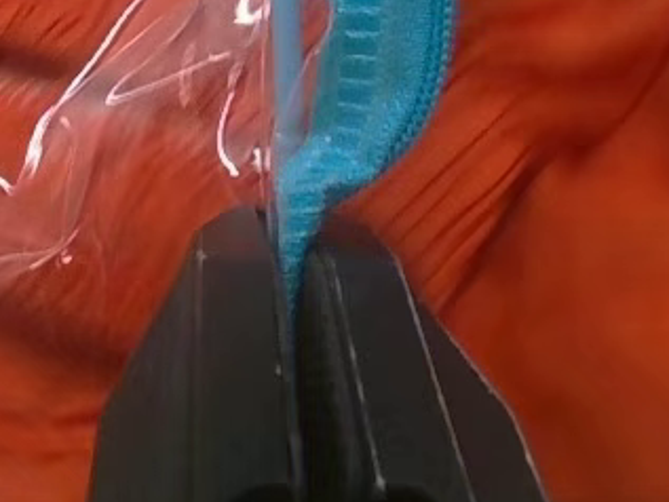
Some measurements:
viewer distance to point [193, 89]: 12 cm
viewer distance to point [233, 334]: 7 cm
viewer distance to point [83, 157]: 11 cm
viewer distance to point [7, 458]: 11 cm
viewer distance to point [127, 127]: 11 cm
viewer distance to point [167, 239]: 11 cm
